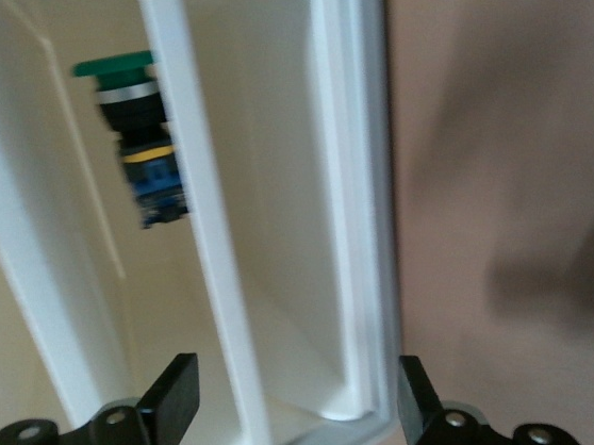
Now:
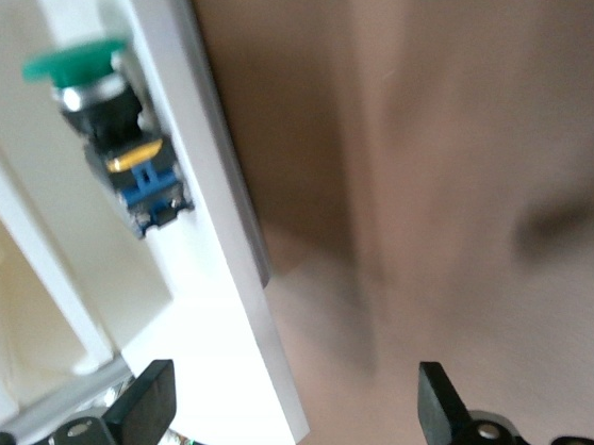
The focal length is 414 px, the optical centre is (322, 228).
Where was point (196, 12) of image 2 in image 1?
[387, 11]
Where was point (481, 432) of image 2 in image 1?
on the gripper
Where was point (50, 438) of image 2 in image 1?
on the gripper
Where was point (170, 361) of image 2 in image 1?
on the gripper
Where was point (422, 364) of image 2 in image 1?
on the gripper
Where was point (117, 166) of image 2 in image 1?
moved
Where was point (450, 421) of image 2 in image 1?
on the gripper
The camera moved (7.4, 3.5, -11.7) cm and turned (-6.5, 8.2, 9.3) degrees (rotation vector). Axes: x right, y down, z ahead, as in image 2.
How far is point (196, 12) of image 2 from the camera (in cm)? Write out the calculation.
In image 1: (387, 11)
Lens distortion: small
Corrected for the turn = (387, 11) rotated by (6.5, -8.2, -9.3) degrees = (288, -55)
Shift in x = 288 - 196 = 92 px
Pixels from centre = 288 - 322 = -34 px
Depth = (focal length × move right - pixels from centre × move ahead) / shift = (414 × 7.4 - (-34) × (-11.7)) / 92 = (3063.6 - 397.8) / 92 = 2665.8 / 92 = 29.0 cm
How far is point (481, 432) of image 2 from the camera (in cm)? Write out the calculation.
In image 1: it moves with the camera, so can't triangulate
Estimated depth ≈ 10.4 cm
